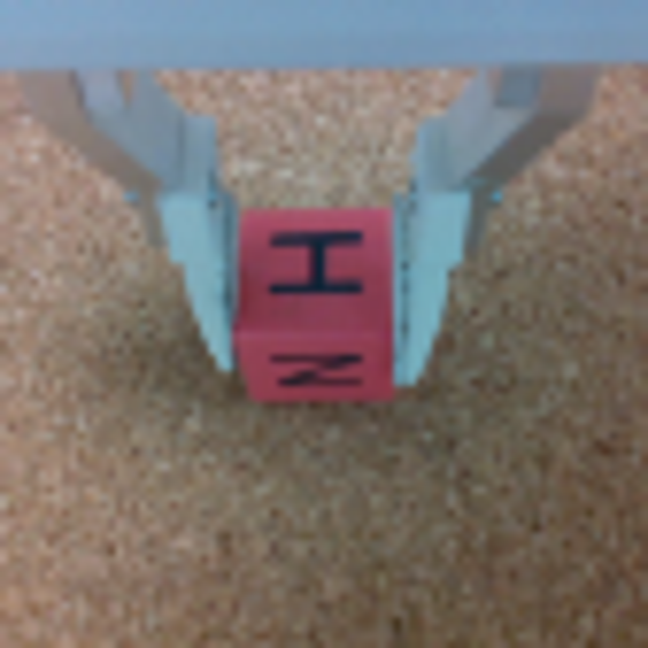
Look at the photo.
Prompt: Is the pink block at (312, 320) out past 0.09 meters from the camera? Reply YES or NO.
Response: YES

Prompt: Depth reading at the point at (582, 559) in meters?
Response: Around 0.182 meters.

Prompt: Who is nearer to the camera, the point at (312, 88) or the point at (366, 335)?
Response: Should be the point at (366, 335).

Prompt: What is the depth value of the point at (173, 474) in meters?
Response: Depth: 0.197 meters.

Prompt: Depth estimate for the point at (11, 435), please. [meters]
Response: Approximately 0.204 meters.

